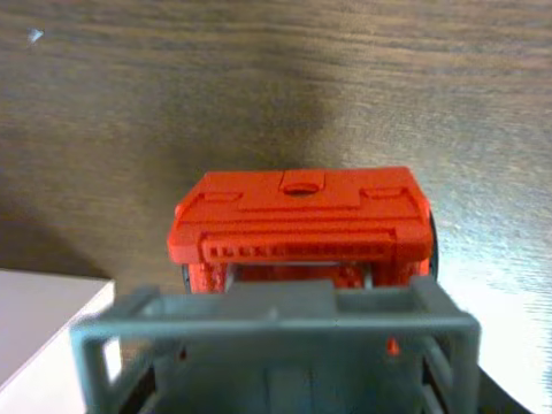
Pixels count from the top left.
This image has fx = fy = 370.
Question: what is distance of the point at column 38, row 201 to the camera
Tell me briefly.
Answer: Depth: 17.6 centimetres.

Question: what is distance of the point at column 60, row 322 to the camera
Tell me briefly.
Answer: Depth: 15.5 centimetres.

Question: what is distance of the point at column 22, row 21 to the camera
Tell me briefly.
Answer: Depth: 15.1 centimetres.

